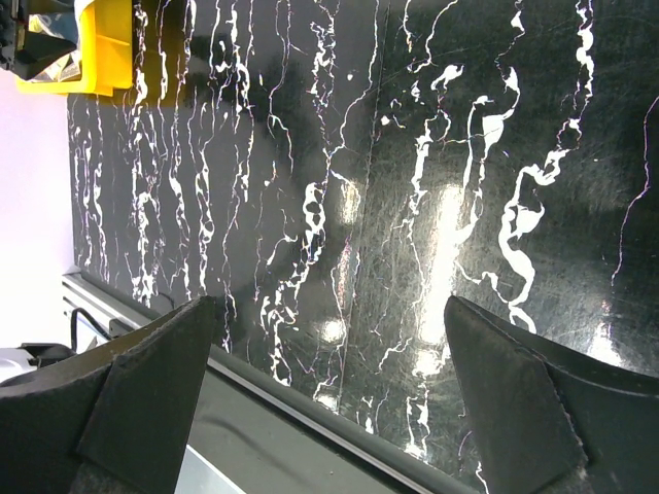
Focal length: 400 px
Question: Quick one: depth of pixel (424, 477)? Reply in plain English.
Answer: Approximately 0.32 meters.

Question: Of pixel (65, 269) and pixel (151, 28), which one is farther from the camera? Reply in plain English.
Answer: Pixel (65, 269).

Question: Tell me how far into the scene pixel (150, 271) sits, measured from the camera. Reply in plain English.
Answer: Close to 0.54 meters.

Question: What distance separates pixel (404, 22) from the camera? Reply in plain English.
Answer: Approximately 0.28 meters.

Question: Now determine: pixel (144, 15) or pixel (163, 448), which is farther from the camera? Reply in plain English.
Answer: It would be pixel (144, 15).

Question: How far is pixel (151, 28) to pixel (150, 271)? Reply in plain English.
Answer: approx 0.30 meters

